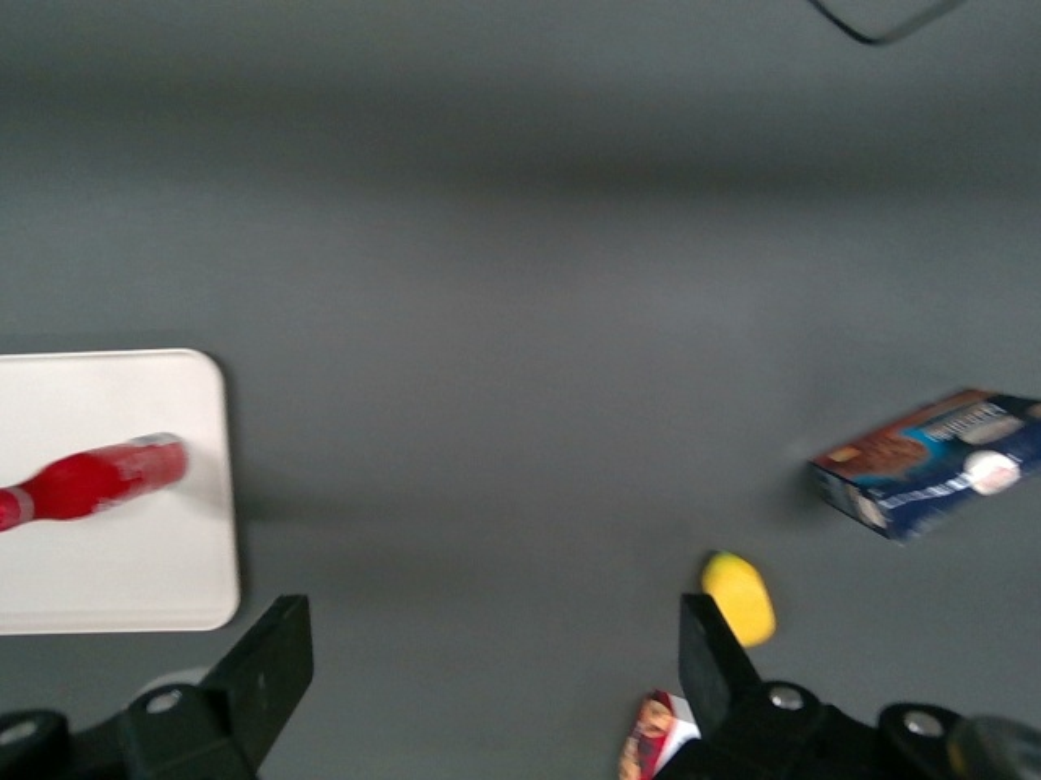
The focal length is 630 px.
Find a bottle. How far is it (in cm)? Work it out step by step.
Position in the image: (85, 483)
Edge pixels: (80, 452), (100, 511)
Apparent size = √((100 - 80)² + (511 - 452)²) = 62 px
Real size ≈ 4.8 cm
Depth = focal length · real size / apparent size = 630 · 4.8 / 62 = 48.8 cm
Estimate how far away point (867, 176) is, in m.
0.551
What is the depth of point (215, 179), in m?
0.566
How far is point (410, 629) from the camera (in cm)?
59.4
